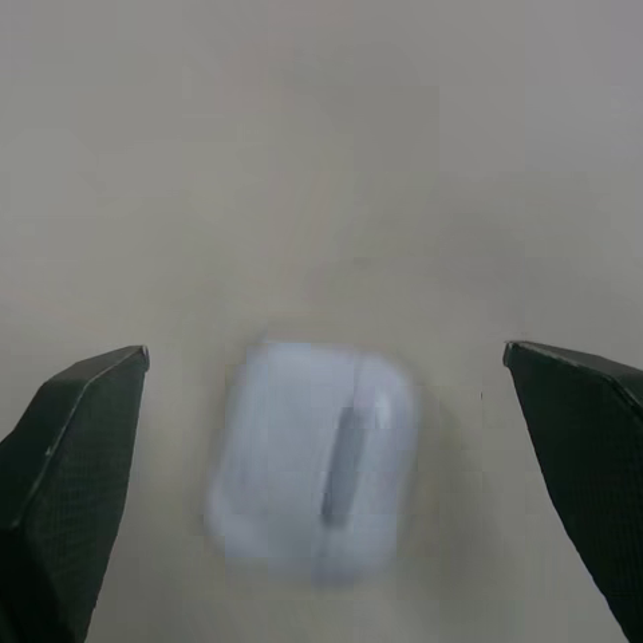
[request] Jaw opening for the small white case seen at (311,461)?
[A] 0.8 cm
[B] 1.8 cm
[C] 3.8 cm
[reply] [C]
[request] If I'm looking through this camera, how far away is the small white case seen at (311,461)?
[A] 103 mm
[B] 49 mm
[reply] [A]
